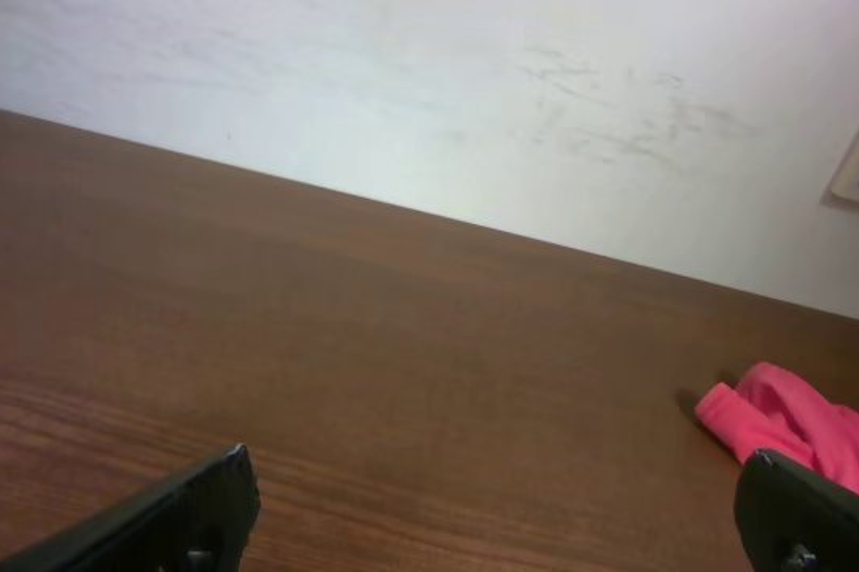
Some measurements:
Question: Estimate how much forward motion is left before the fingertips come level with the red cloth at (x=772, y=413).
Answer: around 9.8 inches

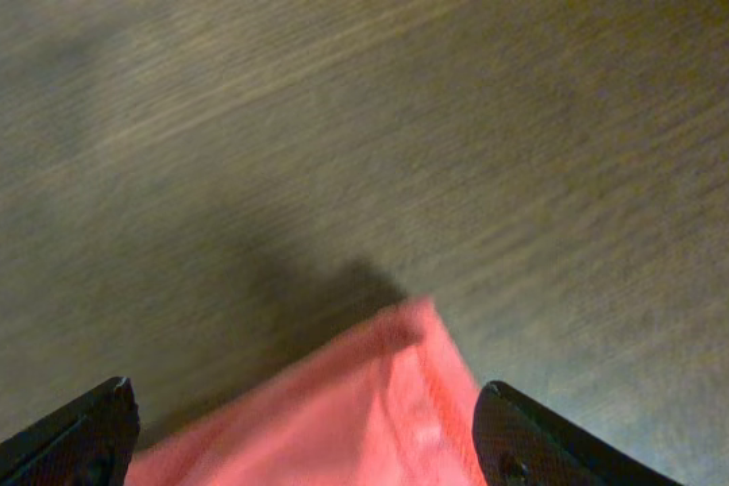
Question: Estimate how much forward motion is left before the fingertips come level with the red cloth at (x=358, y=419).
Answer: around 1.0 inches

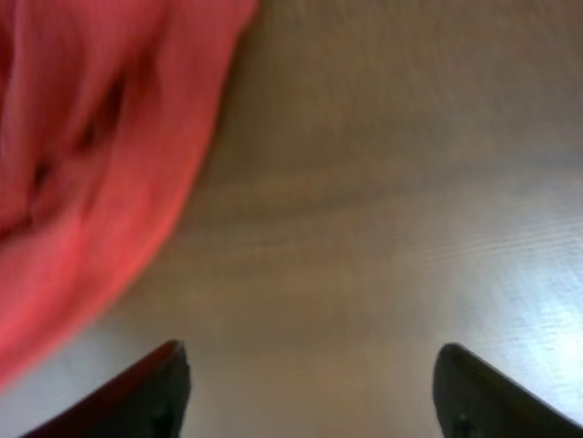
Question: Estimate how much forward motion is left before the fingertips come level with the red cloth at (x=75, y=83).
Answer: around 4.3 inches

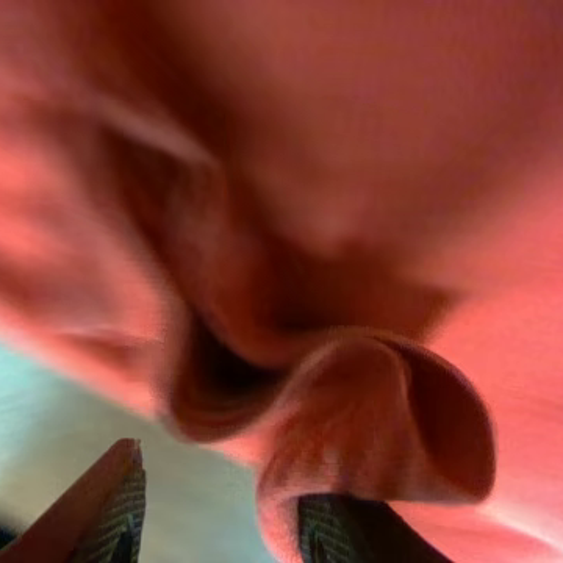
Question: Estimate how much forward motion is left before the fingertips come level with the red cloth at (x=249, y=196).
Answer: around 1.2 inches

